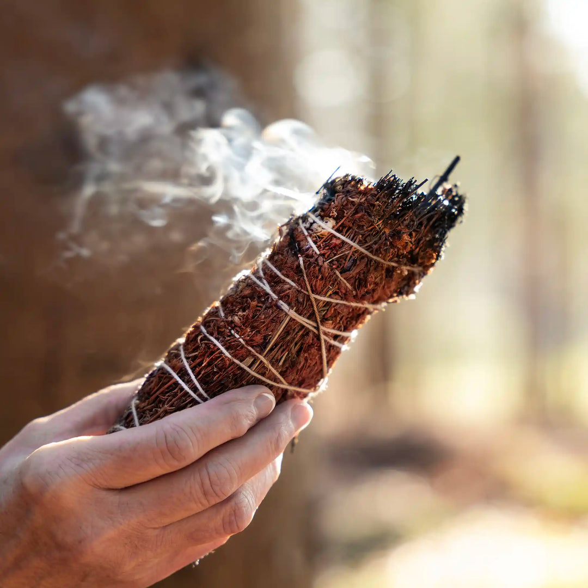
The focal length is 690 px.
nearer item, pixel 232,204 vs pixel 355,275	pixel 355,275
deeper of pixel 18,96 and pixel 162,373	pixel 18,96
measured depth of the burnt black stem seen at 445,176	283 millimetres
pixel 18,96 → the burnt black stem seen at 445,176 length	257 millimetres
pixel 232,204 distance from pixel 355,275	153 millimetres
